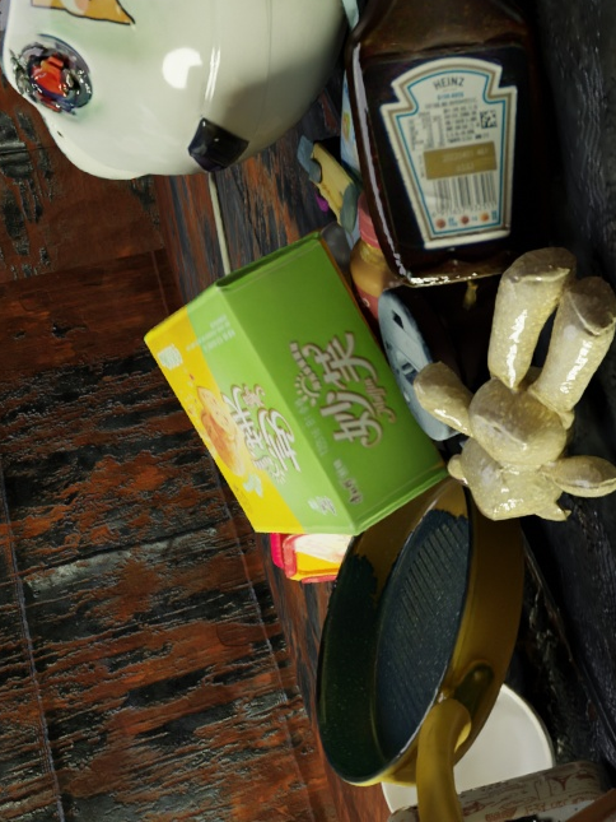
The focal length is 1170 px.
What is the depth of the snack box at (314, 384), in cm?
71.8
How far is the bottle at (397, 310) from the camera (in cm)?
67.7
